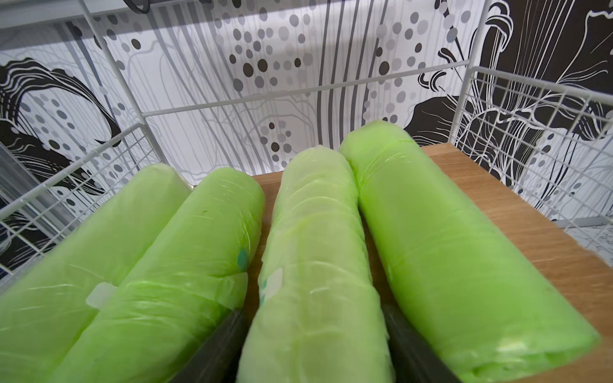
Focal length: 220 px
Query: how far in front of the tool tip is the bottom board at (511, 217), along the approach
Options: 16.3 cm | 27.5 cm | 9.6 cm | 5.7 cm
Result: 5.7 cm
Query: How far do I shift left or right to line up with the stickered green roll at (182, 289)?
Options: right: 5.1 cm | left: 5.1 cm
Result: left: 5.1 cm
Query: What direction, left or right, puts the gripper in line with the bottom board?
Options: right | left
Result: right
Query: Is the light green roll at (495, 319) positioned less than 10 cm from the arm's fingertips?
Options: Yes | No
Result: Yes
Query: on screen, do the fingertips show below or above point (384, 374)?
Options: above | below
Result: above
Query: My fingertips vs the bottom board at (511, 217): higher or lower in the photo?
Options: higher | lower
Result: lower
